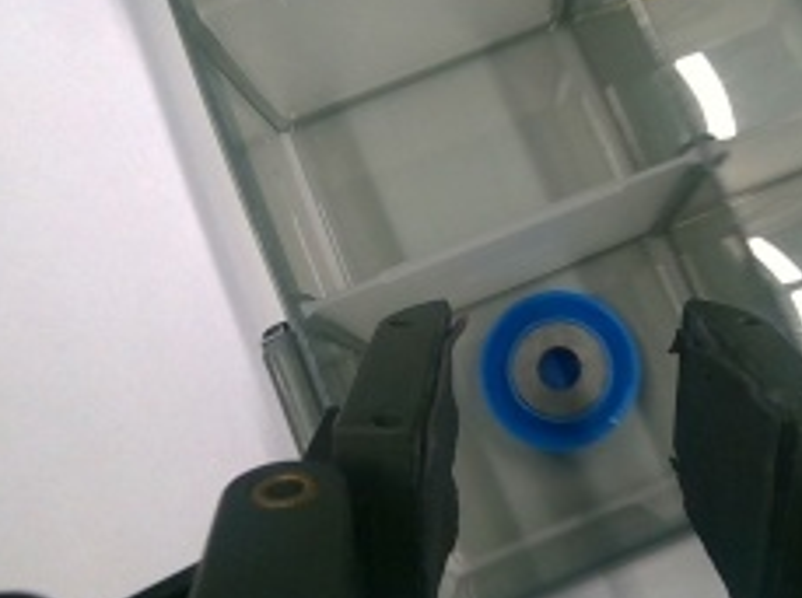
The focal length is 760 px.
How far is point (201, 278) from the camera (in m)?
0.15
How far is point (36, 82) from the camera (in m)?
0.16
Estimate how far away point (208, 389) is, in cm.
15.0
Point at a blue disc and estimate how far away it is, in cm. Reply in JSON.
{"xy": [558, 358], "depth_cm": 14.0}
